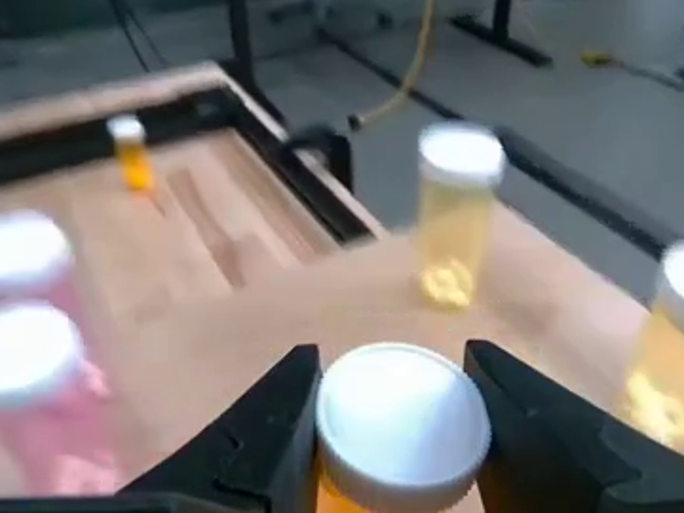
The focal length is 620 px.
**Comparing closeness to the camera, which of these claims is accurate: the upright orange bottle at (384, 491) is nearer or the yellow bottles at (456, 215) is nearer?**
the upright orange bottle is nearer

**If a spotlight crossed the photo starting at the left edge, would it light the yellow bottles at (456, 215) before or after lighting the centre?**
after

